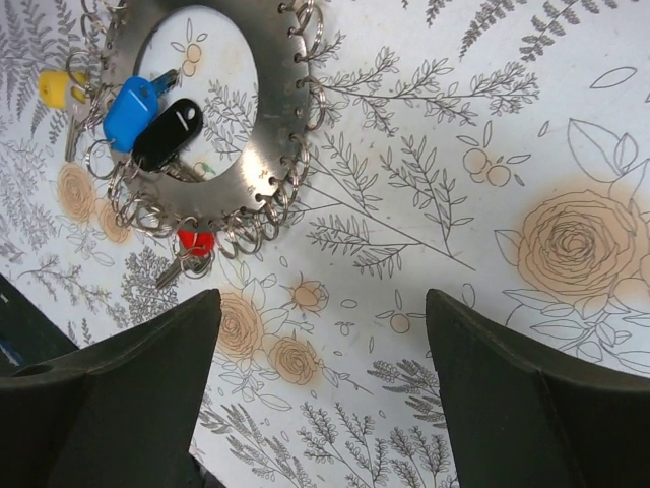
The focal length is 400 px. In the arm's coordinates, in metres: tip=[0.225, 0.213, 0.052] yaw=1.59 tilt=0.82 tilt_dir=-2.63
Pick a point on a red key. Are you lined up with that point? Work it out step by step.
Red key: pixel (199, 243)
Spot straight below the gripper: (362, 276)
Gap right in the image: about -0.094 m
Gap up in the image: about 0.010 m
Image right, in the arm's axes = (cos(yaw), sin(yaw)) = (cos(1.59), sin(1.59)) = (-0.019, 1.000)
Image up, in the arm's axes = (-sin(yaw), cos(yaw)) = (-1.000, -0.019)
Move = gap right * image right + gap up * image up = -0.094 * (-0.019, 1.000) + 0.010 * (-1.000, -0.019) = (-0.008, -0.094) m
Goal = tip + move = (0.225, 0.213) + (-0.008, -0.094) = (0.217, 0.119) m
Distance to move = sqrt((-0.008)^2 + (-0.094)^2) = 0.094 m
Lined up (within 0.02 m)? 0.094 >= 0.02, so no
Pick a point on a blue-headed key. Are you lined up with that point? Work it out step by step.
Blue-headed key: pixel (134, 109)
Spot straight below the gripper: (362, 276)
Gap right in the image: about -0.124 m
Gap up in the image: about 0.081 m
Image right, in the arm's axes = (cos(yaw), sin(yaw)) = (cos(1.59), sin(1.59)) = (-0.019, 1.000)
Image up, in the arm's axes = (-sin(yaw), cos(yaw)) = (-1.000, -0.019)
Move = gap right * image right + gap up * image up = -0.124 * (-0.019, 1.000) + 0.081 * (-1.000, -0.019) = (-0.079, -0.126) m
Goal = tip + move = (0.225, 0.213) + (-0.079, -0.126) = (0.146, 0.087) m
Distance to move = sqrt((-0.079)^2 + (-0.126)^2) = 0.149 m
Lined up (within 0.02 m)? 0.149 >= 0.02, so no
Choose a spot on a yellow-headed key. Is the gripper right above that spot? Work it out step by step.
Yellow-headed key: pixel (53, 81)
Spot straight below the gripper: (362, 276)
Gap right in the image: about -0.205 m
Gap up in the image: about 0.106 m
Image right, in the arm's axes = (cos(yaw), sin(yaw)) = (cos(1.59), sin(1.59)) = (-0.019, 1.000)
Image up, in the arm's axes = (-sin(yaw), cos(yaw)) = (-1.000, -0.019)
Move = gap right * image right + gap up * image up = -0.205 * (-0.019, 1.000) + 0.106 * (-1.000, -0.019) = (-0.102, -0.207) m
Goal = tip + move = (0.225, 0.213) + (-0.102, -0.207) = (0.123, 0.006) m
Distance to move = sqrt((-0.102)^2 + (-0.207)^2) = 0.231 m
Lined up (within 0.02 m)? 0.231 >= 0.02, so no
